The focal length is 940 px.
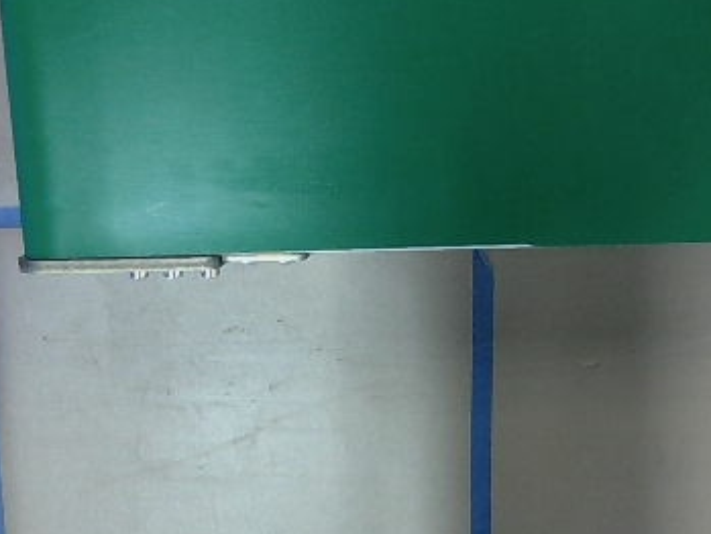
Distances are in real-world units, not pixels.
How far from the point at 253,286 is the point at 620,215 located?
177mm

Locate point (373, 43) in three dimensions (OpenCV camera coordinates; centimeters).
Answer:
(0.7, -8.5, 36.0)

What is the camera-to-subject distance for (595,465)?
0.455 meters

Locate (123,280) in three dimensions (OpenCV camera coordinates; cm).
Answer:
(-10.9, 0.6, 45.3)

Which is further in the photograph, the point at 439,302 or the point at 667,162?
the point at 439,302

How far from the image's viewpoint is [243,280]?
45.0 centimetres

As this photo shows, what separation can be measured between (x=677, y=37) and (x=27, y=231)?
26.3 centimetres

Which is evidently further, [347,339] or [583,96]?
[347,339]

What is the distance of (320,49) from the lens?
1.187ft

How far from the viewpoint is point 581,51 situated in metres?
0.356

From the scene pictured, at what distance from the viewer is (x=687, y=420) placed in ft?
1.471

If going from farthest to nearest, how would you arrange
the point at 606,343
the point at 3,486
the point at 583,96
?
the point at 3,486 → the point at 606,343 → the point at 583,96

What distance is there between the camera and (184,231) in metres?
0.375

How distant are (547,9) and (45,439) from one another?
1.015ft

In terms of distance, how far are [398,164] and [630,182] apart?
90mm

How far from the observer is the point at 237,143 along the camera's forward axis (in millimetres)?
369

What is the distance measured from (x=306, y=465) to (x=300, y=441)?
0.013m

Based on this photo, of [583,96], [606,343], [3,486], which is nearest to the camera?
[583,96]

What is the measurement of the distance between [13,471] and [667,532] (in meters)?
0.323

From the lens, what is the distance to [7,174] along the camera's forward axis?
448 millimetres

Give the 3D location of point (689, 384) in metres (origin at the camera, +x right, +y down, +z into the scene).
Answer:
(0.160, 0.056, 0.445)

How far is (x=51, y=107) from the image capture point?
0.371 meters
